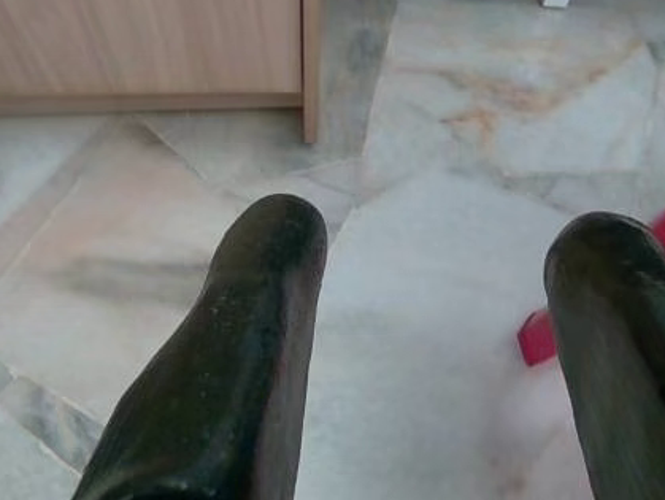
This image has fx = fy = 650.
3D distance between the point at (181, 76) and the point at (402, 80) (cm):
31.2
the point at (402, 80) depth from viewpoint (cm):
86.3
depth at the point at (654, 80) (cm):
89.1
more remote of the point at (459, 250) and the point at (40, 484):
point at (459, 250)
